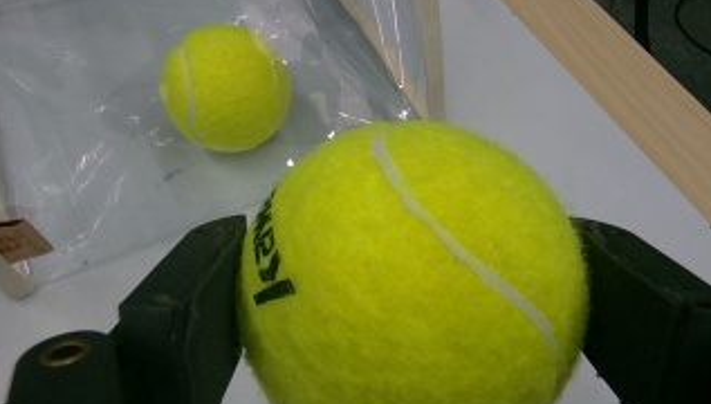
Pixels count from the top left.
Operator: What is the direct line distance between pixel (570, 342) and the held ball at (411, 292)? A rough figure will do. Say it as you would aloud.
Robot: One inch.
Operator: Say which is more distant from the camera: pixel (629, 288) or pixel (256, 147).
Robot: Pixel (256, 147).
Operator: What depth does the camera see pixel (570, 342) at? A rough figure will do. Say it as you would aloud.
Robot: Three inches.
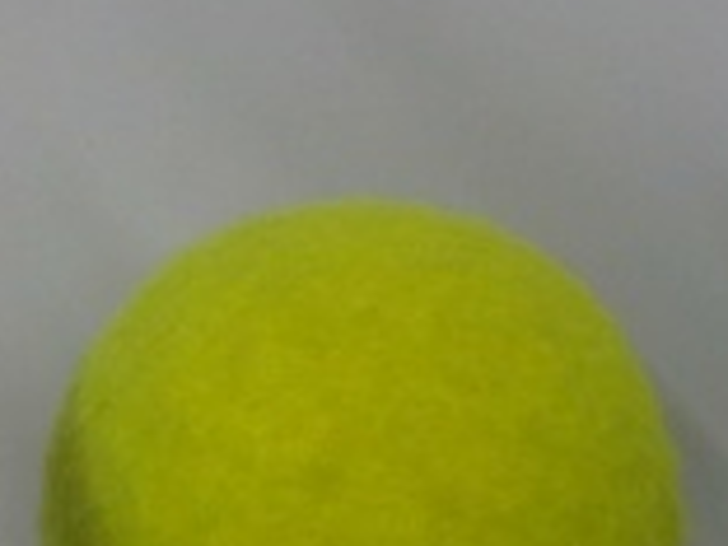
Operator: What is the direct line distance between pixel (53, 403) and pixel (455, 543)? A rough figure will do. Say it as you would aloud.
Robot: Three inches.
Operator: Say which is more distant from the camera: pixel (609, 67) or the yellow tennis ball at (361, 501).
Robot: Pixel (609, 67).
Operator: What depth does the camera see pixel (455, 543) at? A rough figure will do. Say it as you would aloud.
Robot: Three inches.
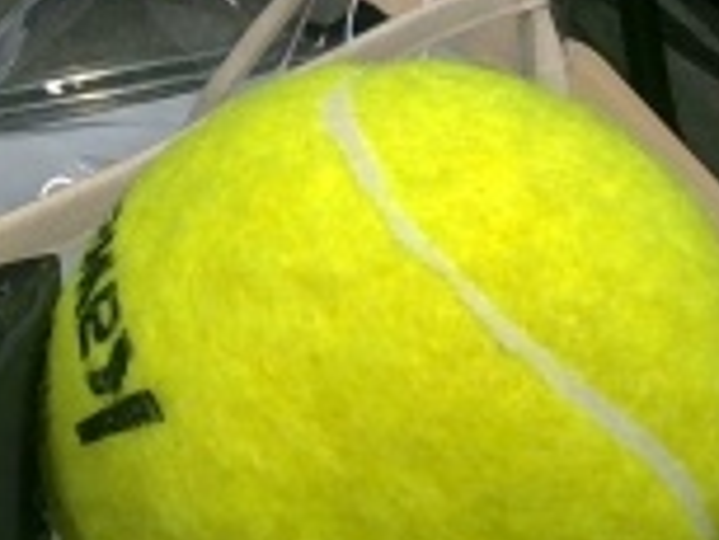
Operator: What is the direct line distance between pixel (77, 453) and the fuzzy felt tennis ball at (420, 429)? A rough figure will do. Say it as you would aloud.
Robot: One inch.
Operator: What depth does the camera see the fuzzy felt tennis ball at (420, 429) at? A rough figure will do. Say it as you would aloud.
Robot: Three inches.
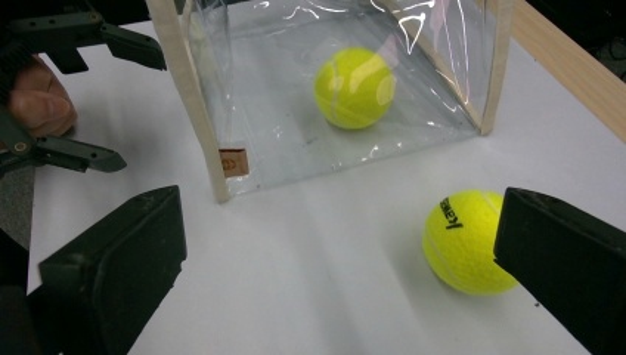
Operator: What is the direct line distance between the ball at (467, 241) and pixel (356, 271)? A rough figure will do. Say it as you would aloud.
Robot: Three inches.
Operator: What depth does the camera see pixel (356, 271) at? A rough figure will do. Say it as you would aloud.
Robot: Nine inches.
